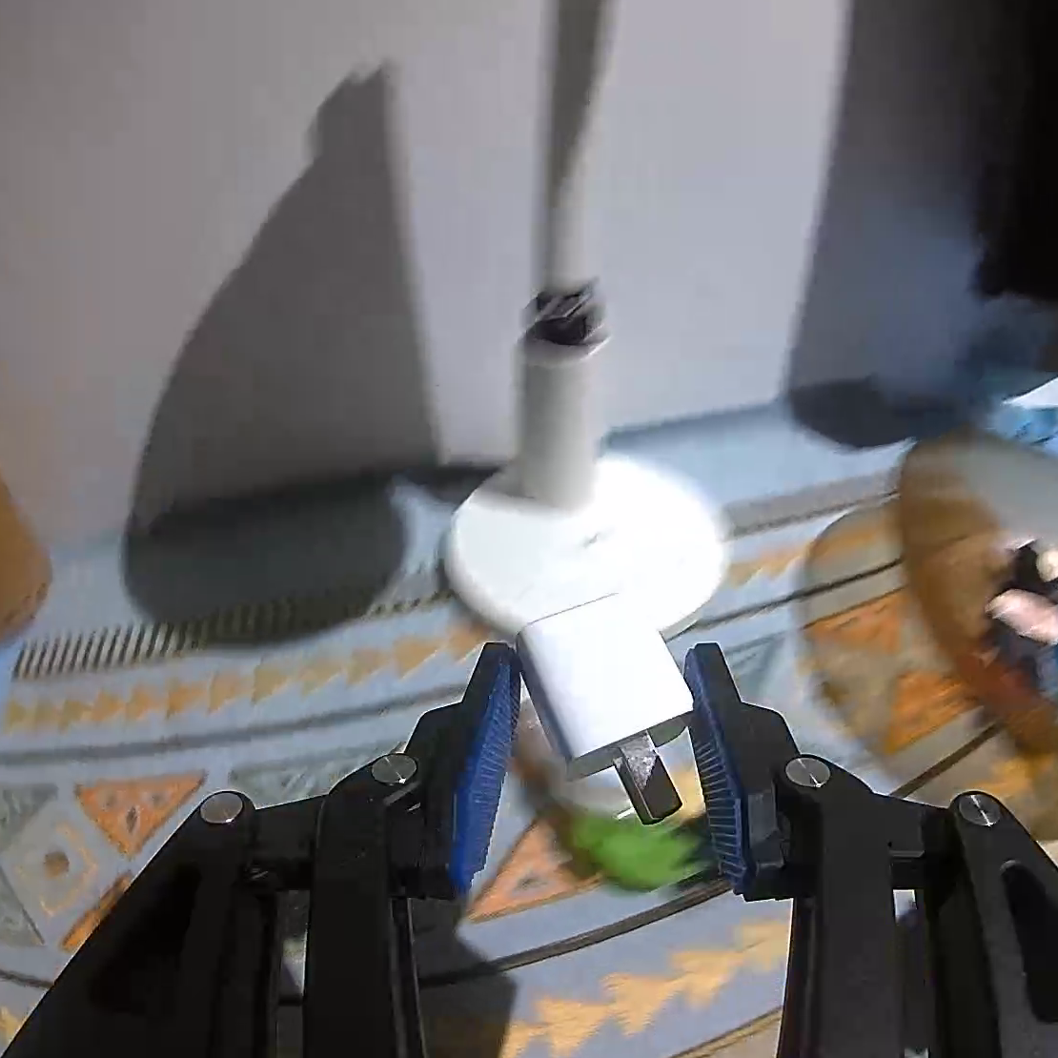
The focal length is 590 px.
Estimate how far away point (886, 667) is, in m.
0.28
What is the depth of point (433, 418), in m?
0.37
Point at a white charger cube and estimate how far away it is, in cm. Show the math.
Location: (605, 682)
Edges: (536, 708), (669, 654)
Size in the image = sqrt((669 - 536)**2 + (708 - 654)**2) = 144 px
Physical size ~ 2.7 cm
Distance from the camera = focal length * physical size / size in the image = 590 * 2.7 / 144 = 11.1 cm
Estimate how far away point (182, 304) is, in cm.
25.9
